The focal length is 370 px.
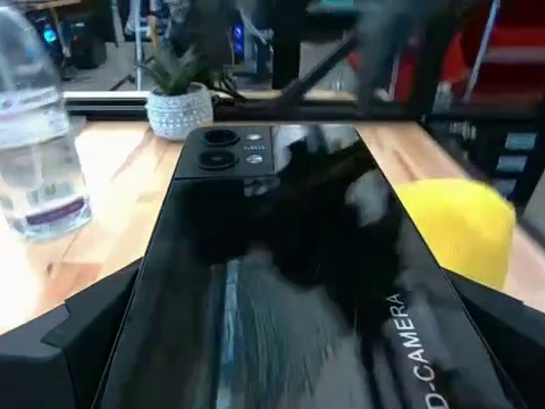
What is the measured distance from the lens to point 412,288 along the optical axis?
85 millimetres

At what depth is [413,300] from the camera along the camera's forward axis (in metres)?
0.082

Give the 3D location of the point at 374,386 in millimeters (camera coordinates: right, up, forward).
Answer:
(19, -34, 69)

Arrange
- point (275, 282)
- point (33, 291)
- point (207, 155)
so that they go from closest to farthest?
point (275, 282)
point (207, 155)
point (33, 291)

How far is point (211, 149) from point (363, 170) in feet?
0.177

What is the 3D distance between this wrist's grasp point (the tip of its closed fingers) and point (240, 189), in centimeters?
2.9

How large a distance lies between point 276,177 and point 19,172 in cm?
28.2

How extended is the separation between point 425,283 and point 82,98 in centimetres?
71.9

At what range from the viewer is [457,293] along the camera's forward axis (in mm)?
84

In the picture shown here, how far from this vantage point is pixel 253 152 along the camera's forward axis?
134 millimetres

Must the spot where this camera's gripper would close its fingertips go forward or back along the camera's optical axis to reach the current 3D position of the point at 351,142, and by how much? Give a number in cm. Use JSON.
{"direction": "forward", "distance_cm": 2.8}

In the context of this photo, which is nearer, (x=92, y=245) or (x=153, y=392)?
(x=153, y=392)

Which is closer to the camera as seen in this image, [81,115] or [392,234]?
[392,234]

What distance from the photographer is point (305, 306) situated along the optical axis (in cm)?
8.3

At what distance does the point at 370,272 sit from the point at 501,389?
33 millimetres

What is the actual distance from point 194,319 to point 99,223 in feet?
1.057

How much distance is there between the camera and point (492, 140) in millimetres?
645

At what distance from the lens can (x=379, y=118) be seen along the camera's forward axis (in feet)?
2.091

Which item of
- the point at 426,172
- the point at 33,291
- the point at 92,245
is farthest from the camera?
the point at 426,172

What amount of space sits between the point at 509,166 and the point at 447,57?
0.753 feet

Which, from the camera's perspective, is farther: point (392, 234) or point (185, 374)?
point (392, 234)

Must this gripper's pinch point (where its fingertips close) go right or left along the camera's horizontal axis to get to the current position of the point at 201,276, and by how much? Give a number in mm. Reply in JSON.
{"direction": "left", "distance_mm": 20}

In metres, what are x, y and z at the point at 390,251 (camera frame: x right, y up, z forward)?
(0.029, -0.012, 0.095)

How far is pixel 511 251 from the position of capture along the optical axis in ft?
1.138

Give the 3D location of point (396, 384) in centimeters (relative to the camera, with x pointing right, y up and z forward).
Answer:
(2.3, -3.3, 6.8)

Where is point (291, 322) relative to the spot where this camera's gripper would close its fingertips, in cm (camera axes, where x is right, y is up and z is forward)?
(0.1, -0.5, -3.1)

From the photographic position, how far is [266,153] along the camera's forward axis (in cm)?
13.3
